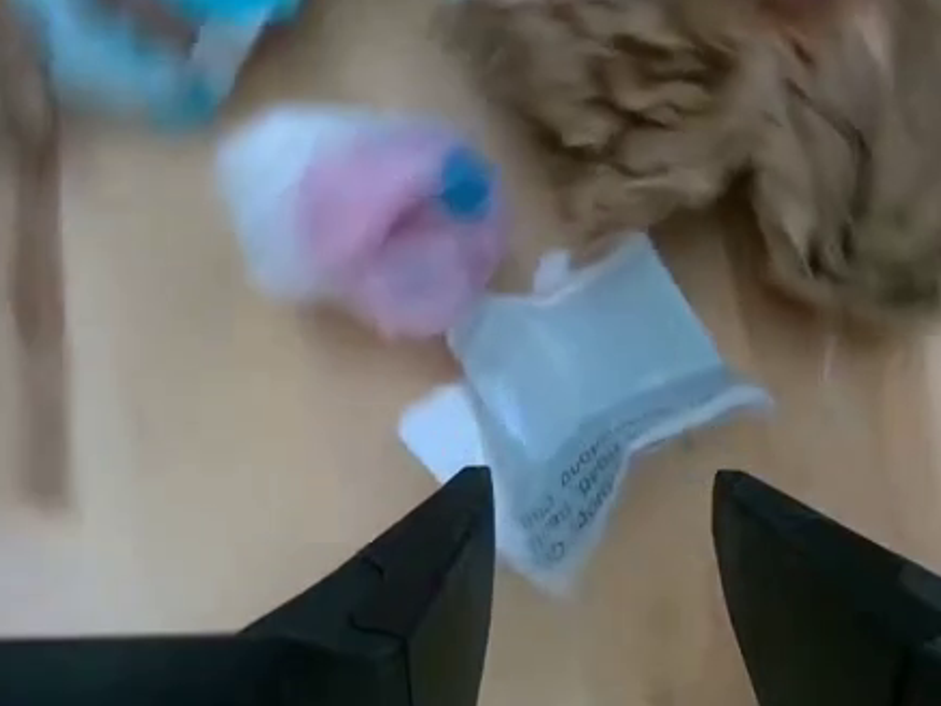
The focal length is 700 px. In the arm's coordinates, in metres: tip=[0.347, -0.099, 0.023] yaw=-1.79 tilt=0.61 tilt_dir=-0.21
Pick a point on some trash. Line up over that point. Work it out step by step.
Trash: pixel (360, 188)
Spot straight below the gripper: (606, 516)
Gap right in the picture ≈ -0.041 m
Gap up in the picture ≈ 0.050 m
Picture right, in the arm's axes = (cos(yaw), sin(yaw)) = (cos(-1.79), sin(-1.79)) = (-0.217, -0.976)
Picture up, in the arm's axes = (-sin(yaw), cos(yaw)) = (0.976, -0.217)
Move = gap right × picture right + gap up × picture up = -0.041 × (-0.217, -0.976) + 0.050 × (0.976, -0.217) = (0.058, 0.029) m
New position = tip + move = (0.347, -0.099) + (0.058, 0.029) = (0.405, -0.070) m
Length of the move = √(0.058² + 0.029²) = 0.065 m
Lined up already (within 0.02 m)? 0.065 ≥ 0.02, so no
